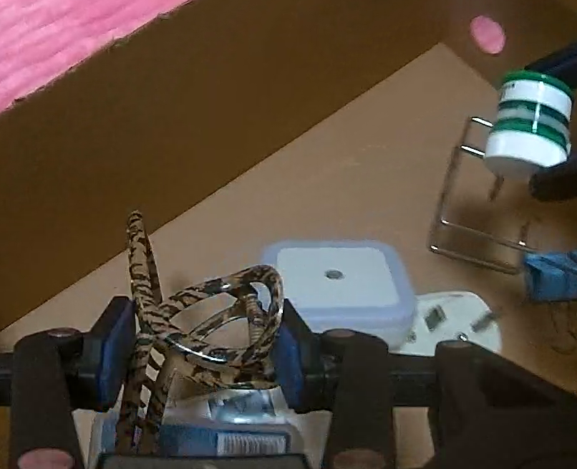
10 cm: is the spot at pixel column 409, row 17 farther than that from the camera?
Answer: yes
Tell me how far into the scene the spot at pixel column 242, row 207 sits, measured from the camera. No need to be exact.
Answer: about 28 cm
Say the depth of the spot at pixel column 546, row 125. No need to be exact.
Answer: about 17 cm
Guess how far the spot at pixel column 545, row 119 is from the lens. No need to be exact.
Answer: about 17 cm
